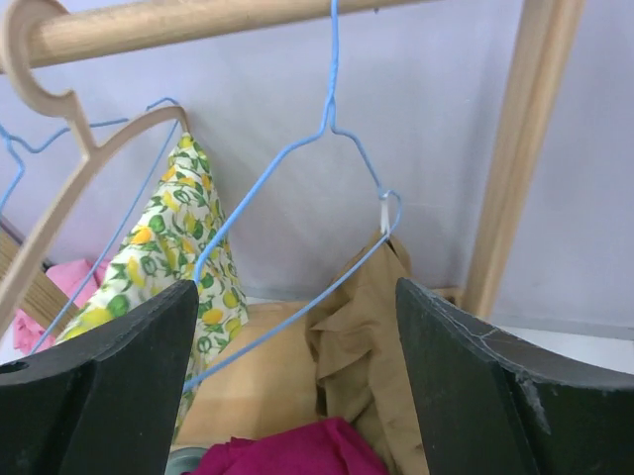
Tell me the distance from the camera to the brown garment at (367,328). Give it in centimetres. Leave out the unit.
51.5
How far off is the lemon-print garment at (168,237) from whoever took this picture (centimetres)? Leave out the unit.
39.6
Tell me the distance from the camera to the wooden rail at (178,25). Give it in centimetres. Leave out the unit.
26.5
The spot at pixel (287,38) and the spot at pixel (162,308): which is further from the camera?
spot at pixel (287,38)
i need the depth for the spot at pixel (109,219)
Give it in centimetres. Leave out the unit.
73.9
closer to camera: the spot at pixel (474,102) or the spot at pixel (356,342)?
spot at pixel (474,102)
